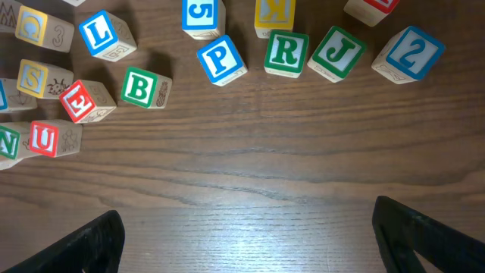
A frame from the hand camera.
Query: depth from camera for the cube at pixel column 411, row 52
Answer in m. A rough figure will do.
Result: 0.18m.
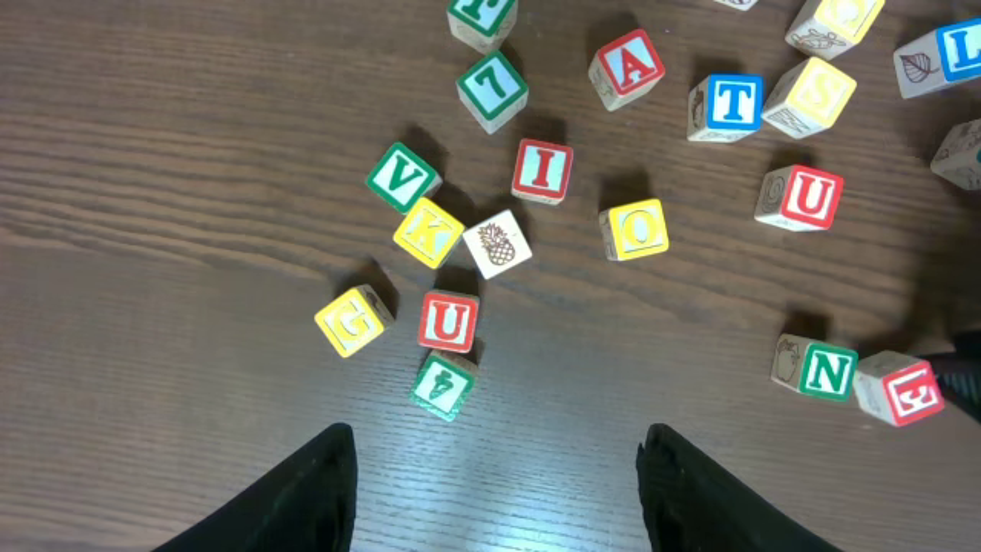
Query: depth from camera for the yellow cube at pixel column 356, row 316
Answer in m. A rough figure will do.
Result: 0.28m.
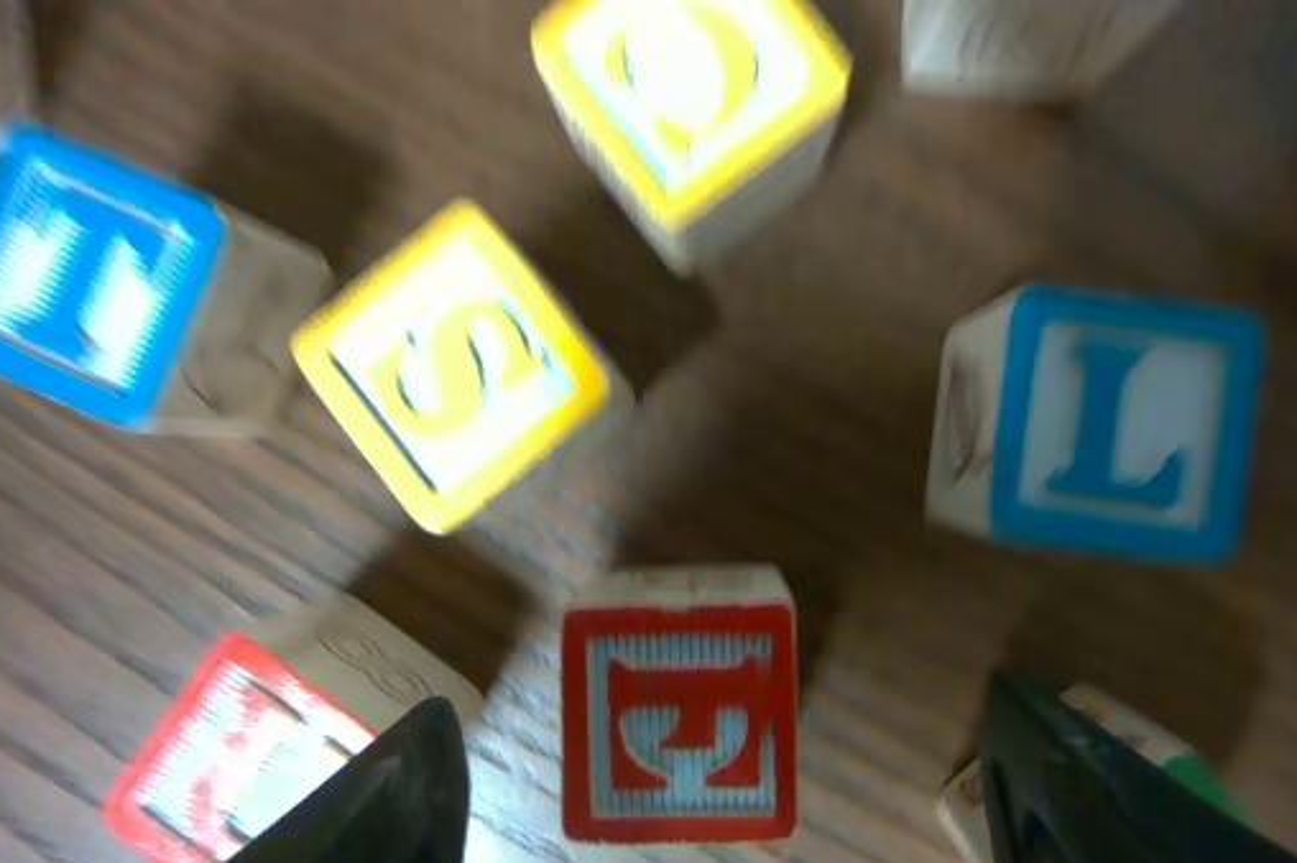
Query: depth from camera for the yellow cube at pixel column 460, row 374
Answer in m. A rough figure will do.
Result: 0.10m.
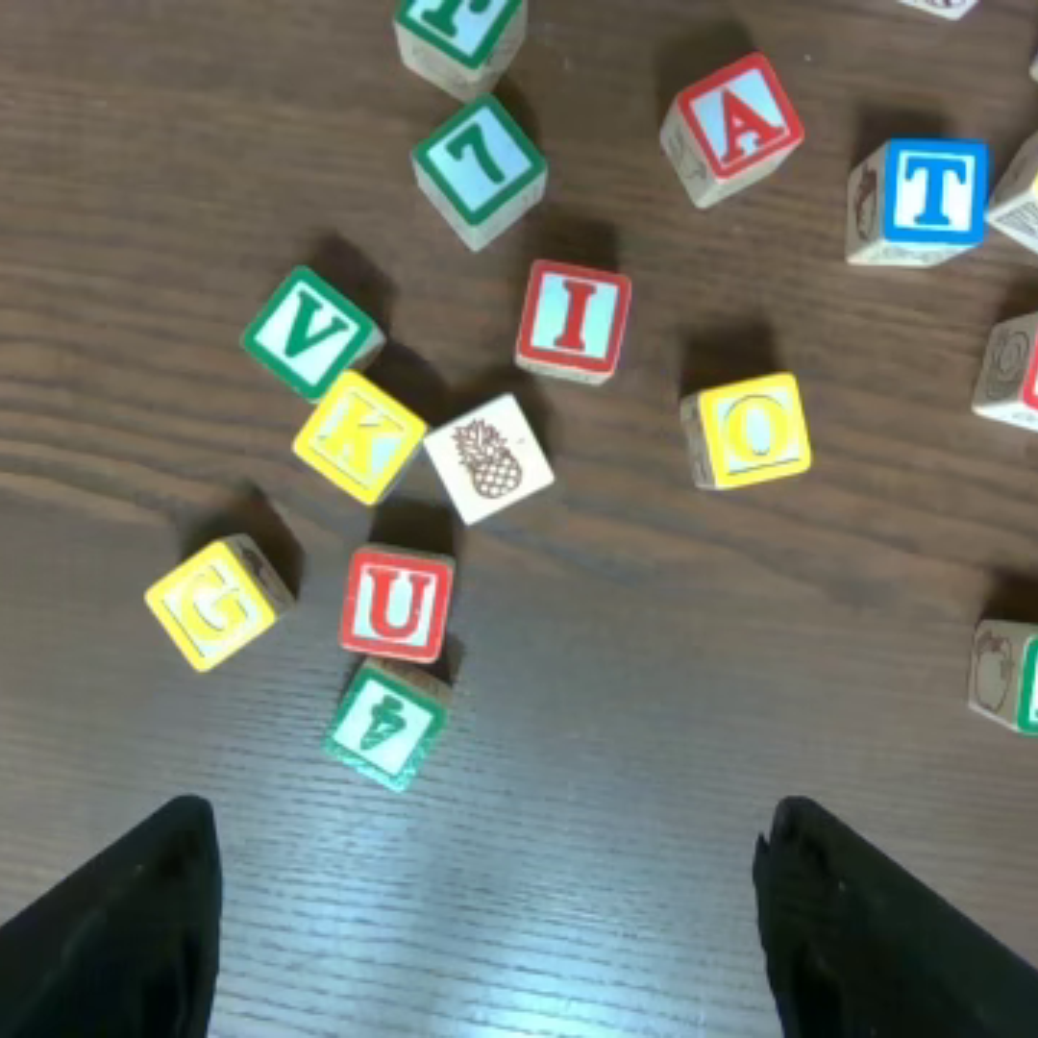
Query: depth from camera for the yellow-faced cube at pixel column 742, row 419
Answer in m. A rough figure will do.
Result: 0.28m.
